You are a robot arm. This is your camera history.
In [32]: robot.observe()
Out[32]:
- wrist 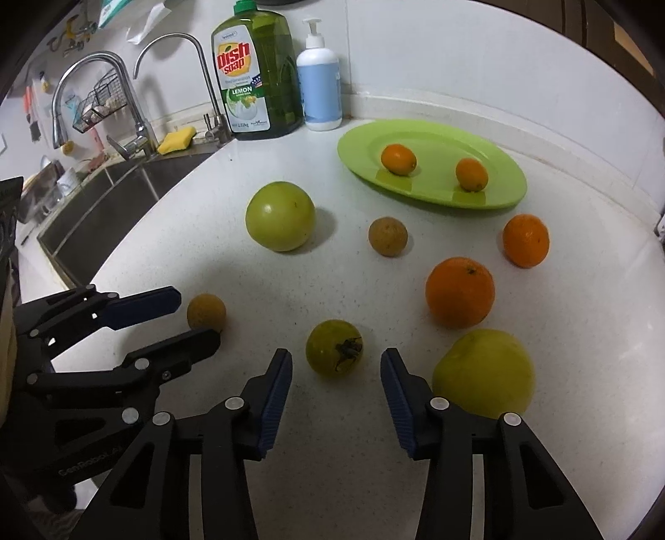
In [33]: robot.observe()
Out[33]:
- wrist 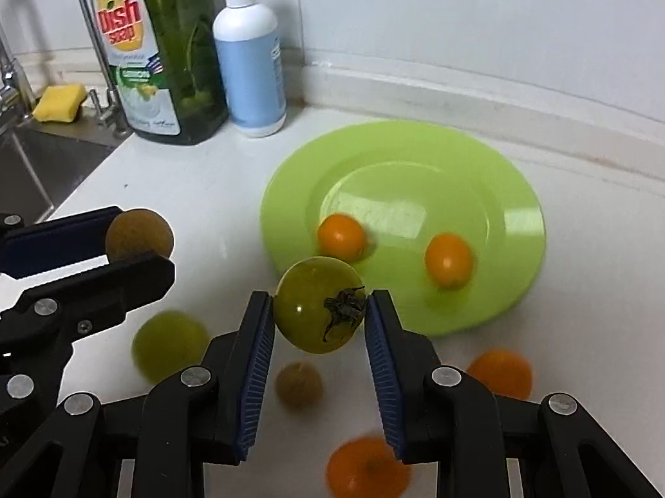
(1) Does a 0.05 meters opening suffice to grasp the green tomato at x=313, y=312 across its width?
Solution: Yes
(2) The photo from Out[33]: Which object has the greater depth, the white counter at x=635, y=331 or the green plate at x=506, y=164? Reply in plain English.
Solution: For the white counter at x=635, y=331 versus the green plate at x=506, y=164, the deeper object is the green plate.
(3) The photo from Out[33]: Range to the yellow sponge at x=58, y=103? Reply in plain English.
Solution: The yellow sponge at x=58, y=103 sits 0.498 meters from the camera.
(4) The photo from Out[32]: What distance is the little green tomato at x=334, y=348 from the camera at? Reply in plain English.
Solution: The depth of the little green tomato at x=334, y=348 is 0.116 meters.
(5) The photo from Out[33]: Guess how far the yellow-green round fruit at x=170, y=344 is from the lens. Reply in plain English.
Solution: The camera sees the yellow-green round fruit at x=170, y=344 at a depth of 0.195 meters.
